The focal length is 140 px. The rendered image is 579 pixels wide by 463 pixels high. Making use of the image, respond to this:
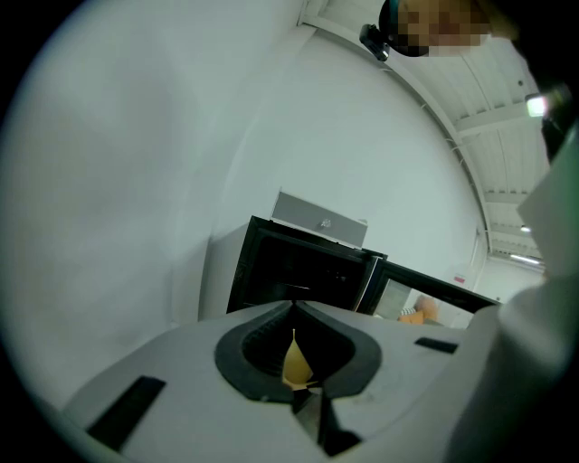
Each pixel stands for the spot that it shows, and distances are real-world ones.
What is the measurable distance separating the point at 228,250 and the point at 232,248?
21 mm

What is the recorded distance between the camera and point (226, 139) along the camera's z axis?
495mm

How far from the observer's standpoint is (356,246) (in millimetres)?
326

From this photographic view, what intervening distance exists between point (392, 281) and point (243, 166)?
0.689 meters

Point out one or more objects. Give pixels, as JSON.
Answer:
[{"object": "dark open fridge", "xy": [298, 272]}]

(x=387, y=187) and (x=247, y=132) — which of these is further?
(x=387, y=187)

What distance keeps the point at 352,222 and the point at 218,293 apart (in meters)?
0.664

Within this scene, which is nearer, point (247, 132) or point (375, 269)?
point (375, 269)

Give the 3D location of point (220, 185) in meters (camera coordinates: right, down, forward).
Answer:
(-0.291, -0.191, 0.513)

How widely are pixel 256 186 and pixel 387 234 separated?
0.824 meters

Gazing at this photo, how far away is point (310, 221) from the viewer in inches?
11.82

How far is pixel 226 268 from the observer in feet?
1.944

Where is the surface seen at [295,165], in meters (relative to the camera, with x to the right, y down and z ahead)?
(0.023, -0.317, 0.607)

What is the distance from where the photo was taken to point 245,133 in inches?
20.68

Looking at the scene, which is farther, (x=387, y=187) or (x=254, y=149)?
(x=387, y=187)

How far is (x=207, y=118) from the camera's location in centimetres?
43.1

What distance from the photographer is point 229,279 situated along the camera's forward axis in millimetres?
600

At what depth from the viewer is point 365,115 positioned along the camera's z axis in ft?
2.152
